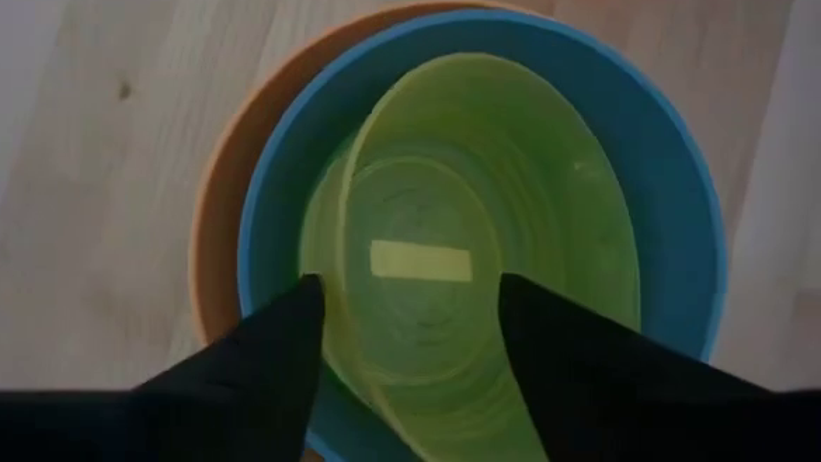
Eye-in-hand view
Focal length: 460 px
(1) how much sideways and how much vertical for the gripper to target the blue bowl seen at <653, 167>
Give it in millimetres. Format: JSON Count right and down as positive.
Solution: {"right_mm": 84, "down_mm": -18}
(2) Would a 130 mm advance of the TCP along its approach vector fall short of the blue bowl seen at <653, 167>? Format: JSON
Solution: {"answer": false}
